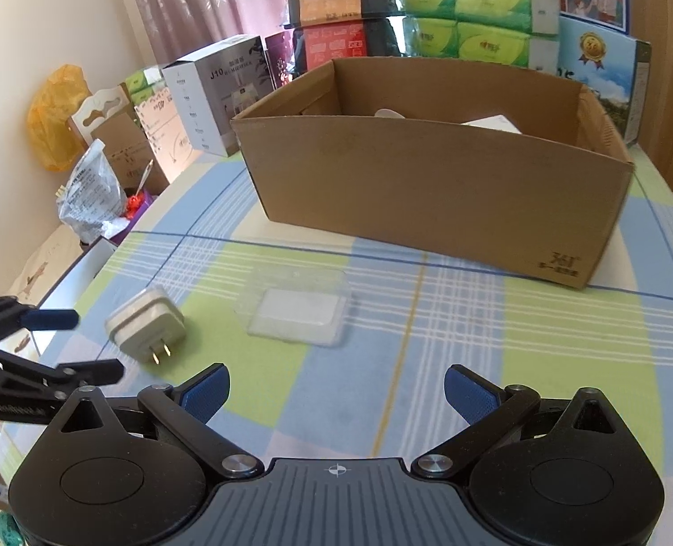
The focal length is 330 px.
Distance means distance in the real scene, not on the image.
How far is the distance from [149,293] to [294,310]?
0.122 meters

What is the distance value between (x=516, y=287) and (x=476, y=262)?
0.043 metres

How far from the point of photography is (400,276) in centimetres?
28.4

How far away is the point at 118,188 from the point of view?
3.115 ft

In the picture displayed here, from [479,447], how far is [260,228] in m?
0.338

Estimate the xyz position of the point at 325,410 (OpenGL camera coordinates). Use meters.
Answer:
(-0.008, -0.093, -0.213)

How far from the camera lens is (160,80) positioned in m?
1.082

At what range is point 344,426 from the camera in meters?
0.203

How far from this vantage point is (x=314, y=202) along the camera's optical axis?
313 millimetres

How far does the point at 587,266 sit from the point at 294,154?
263 mm

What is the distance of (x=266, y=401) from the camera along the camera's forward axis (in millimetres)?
224

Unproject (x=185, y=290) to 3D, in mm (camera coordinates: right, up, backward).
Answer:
(-156, -17, -320)

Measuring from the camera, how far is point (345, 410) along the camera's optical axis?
0.691ft

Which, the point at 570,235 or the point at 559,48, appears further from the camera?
the point at 559,48

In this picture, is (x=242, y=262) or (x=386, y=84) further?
(x=386, y=84)

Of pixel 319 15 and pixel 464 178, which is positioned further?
pixel 319 15

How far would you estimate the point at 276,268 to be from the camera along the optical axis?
0.316 m

